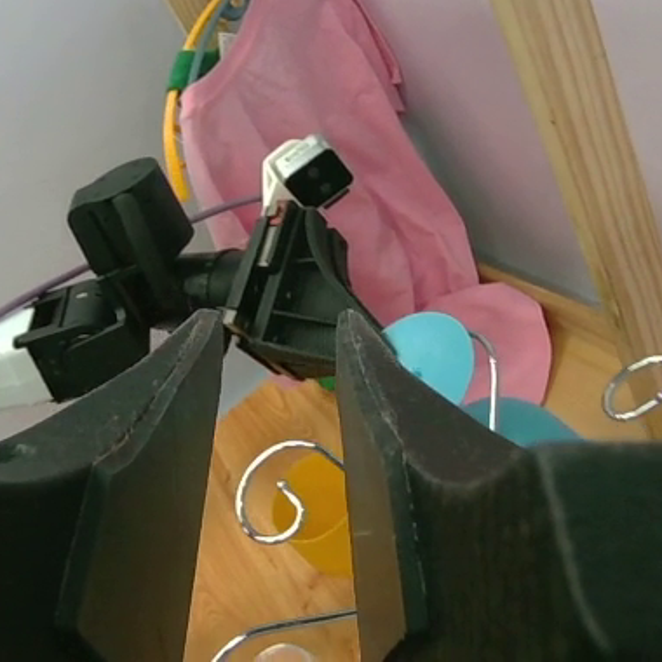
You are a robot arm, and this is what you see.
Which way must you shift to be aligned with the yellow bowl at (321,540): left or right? right
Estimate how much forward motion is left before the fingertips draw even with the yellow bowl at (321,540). roughly 79 millimetres
